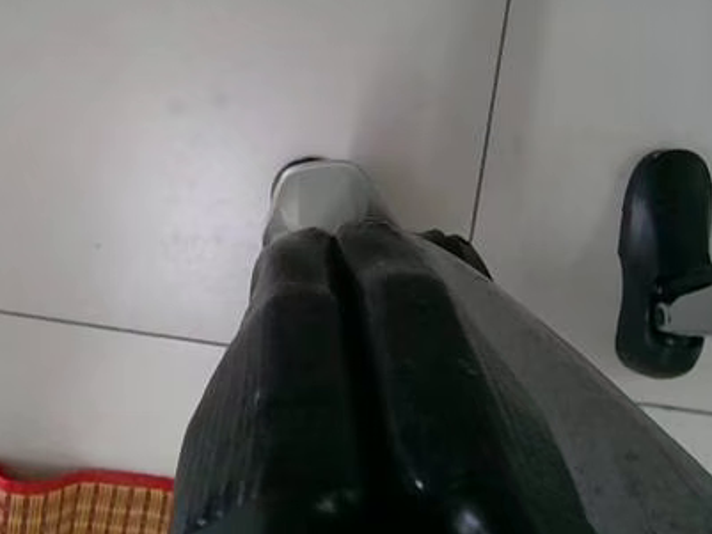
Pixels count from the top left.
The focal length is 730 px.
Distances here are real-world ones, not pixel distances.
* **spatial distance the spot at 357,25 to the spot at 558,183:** 8.7 inches.
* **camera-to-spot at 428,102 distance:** 24.4 inches.
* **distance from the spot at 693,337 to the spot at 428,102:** 11.8 inches.
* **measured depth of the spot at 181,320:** 25.6 inches.
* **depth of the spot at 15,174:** 24.3 inches.
